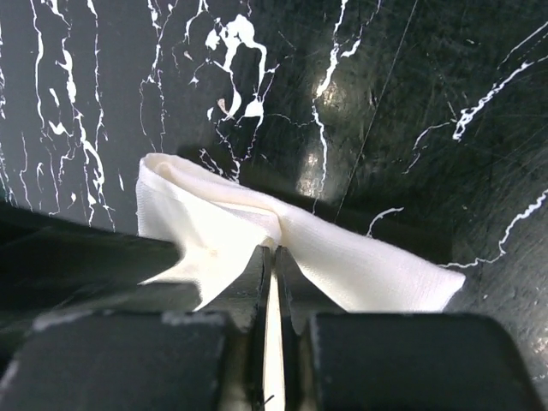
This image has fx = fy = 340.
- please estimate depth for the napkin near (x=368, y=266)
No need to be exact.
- ~13 cm.
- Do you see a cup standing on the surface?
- No, there is no cup in view.
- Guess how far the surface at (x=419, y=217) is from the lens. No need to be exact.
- ~12 cm.
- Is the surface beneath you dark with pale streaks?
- Yes, dark with white streaks.
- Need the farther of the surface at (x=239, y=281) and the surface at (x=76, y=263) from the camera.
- The surface at (x=76, y=263).
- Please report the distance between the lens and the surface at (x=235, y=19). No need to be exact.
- ~13 cm.
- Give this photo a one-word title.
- Cloth
